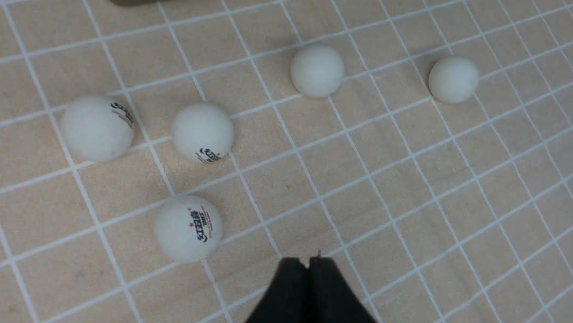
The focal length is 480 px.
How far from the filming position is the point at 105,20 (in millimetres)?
341

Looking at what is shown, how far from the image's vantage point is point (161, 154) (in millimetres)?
325

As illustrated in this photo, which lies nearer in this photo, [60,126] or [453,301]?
[60,126]

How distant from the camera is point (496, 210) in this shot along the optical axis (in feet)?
1.36

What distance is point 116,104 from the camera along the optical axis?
0.29m

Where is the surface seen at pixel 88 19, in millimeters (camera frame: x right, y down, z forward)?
(-135, -97, 337)

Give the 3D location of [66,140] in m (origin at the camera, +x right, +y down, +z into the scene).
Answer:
(-0.127, -0.012, 0.284)

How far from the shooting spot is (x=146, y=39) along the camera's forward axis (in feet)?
1.14

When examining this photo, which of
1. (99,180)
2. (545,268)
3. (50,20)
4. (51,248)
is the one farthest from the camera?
(545,268)

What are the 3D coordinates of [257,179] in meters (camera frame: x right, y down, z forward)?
(-0.020, 0.013, 0.343)

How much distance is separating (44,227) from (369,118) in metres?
0.25

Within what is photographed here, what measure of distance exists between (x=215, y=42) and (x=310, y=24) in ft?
0.28

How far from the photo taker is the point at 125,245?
11.73 inches

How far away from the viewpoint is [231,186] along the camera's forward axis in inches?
13.18

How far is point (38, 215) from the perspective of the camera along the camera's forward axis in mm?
287

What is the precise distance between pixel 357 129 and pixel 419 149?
59 mm

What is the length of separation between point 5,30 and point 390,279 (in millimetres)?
311

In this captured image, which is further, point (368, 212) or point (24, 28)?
point (368, 212)

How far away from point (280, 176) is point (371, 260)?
0.301 feet

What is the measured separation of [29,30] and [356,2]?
26.0cm

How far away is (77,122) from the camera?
0.911ft

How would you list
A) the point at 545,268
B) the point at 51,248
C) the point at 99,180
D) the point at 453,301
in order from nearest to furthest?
1. the point at 51,248
2. the point at 99,180
3. the point at 453,301
4. the point at 545,268

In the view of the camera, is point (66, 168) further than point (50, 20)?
No
